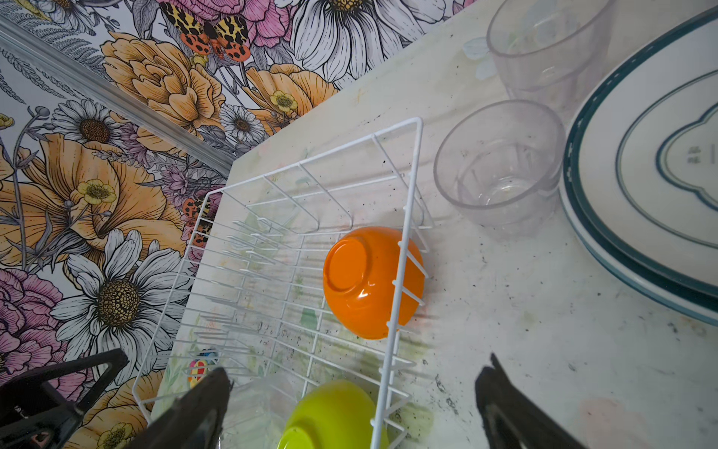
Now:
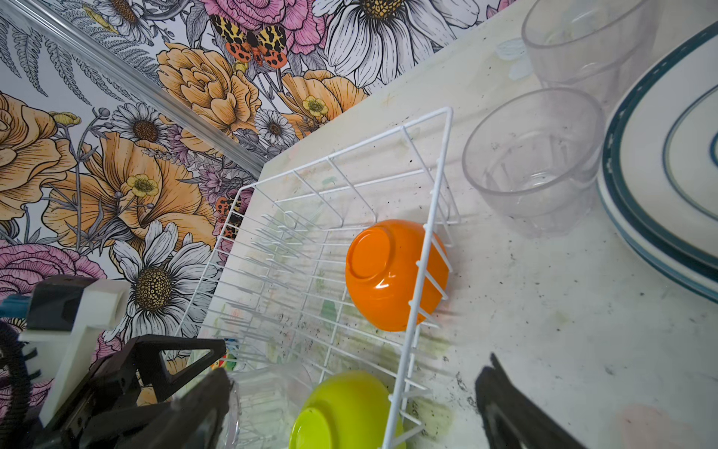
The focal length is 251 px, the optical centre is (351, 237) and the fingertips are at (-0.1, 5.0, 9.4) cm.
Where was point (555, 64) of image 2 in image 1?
[518, 73]
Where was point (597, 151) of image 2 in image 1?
[558, 164]
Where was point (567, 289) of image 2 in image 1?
[534, 291]
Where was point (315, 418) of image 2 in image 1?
[299, 436]
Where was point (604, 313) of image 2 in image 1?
[566, 313]
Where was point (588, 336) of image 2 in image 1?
[553, 335]
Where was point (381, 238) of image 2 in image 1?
[357, 248]
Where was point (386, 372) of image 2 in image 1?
[368, 380]
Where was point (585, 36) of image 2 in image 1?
[546, 48]
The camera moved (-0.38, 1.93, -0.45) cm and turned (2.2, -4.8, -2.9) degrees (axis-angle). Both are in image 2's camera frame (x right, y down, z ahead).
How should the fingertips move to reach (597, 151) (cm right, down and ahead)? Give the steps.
Same point in image 1: (558, 164)
Lens distortion: small
With the camera's turn undone = (558, 164) rotated by (-2.2, 4.8, 2.9) degrees = (597, 181)
Disparity in y = 181 - 151 = 30 px
Pixels from centre = 181 - 237 = -56 px
Depth = (focal length * move down - pixels from centre * move ahead) / disparity = (251 * 1.93 - (-56) * (-0.45)) / 30 = (484.43 - 25.2) / 30 = 459.23 / 30 = 15.3 cm
Right of the camera ≈ 15.0 cm
Down from the camera ≈ -5.0 cm
Offset = (right, down, depth) - fingertips = (15.0, -5.0, 15.3) - (-0.1, 5.0, 9.4) = (15.1, -10.0, 5.9) cm
Between the fingers? no
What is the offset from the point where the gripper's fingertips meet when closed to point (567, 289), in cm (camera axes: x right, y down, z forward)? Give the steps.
Same point in image 1: (534, 291)
Lens distortion: small
With the camera's turn undone = (534, 291) rotated by (-2.2, 4.8, 2.9) degrees = (567, 316)
Disparity in y = 316 - 289 = 27 px
Pixels from centre = 316 - 237 = 79 px
Depth = (focal length * move down - pixels from centre * move ahead) / disparity = (251 * 1.93 - 79 * (-0.45)) / 27 = (484.43 - (-35.55)) / 27 = 519.98 / 27 = 19.3 cm
Right of the camera ≈ 16.6 cm
Down from the camera ≈ 3.7 cm
Offset = (right, down, depth) - fingertips = (16.6, 3.7, 19.3) - (-0.1, 5.0, 9.4) = (16.7, -1.3, 9.9) cm
Between the fingers? no
